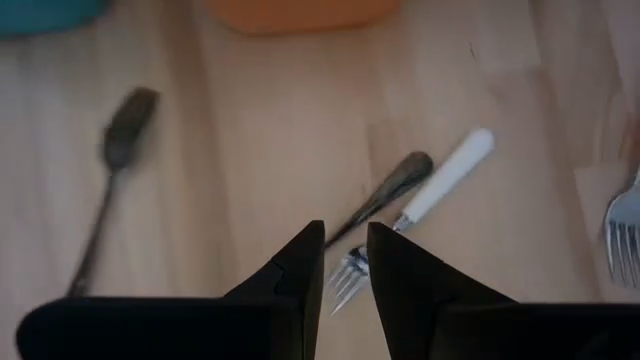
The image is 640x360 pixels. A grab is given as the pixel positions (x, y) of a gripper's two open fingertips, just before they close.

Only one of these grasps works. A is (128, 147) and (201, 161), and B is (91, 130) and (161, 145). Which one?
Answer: B

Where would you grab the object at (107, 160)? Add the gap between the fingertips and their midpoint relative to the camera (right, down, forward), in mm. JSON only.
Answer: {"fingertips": [[98, 132], [154, 141]], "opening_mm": 47, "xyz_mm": [-150, -35, 246]}

